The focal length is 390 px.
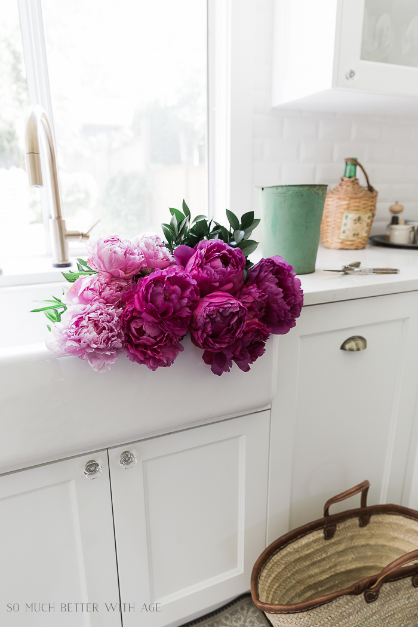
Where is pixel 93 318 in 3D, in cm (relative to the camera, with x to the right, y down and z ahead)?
(-18, 1, 60)

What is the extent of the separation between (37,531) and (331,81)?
4.17 feet

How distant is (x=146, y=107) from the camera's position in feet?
4.30

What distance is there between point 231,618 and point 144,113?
153 cm

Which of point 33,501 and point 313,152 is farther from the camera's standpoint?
point 313,152

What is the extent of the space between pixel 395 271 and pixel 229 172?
2.10 ft

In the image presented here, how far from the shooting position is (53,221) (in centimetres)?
110

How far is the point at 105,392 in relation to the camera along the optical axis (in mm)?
671

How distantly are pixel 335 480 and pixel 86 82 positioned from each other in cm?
140

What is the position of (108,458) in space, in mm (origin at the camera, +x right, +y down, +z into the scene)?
(-193, 279, 757)

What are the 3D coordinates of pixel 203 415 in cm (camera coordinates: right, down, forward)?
(-1, 20, 78)

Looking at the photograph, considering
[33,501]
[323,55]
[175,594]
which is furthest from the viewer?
[323,55]

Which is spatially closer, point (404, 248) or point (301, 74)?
point (301, 74)

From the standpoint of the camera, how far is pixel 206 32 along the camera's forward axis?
132cm

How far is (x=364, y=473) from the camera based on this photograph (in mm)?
1143

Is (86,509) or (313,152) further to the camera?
(313,152)

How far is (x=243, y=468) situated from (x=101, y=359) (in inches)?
19.5

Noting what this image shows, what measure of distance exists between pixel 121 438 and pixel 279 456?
43cm

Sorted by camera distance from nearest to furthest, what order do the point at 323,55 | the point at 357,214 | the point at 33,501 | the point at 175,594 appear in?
1. the point at 33,501
2. the point at 175,594
3. the point at 323,55
4. the point at 357,214

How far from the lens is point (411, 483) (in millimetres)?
1205

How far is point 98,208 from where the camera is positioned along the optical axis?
1334 mm

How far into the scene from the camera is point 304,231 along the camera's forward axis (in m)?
1.01

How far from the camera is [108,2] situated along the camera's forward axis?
120 centimetres
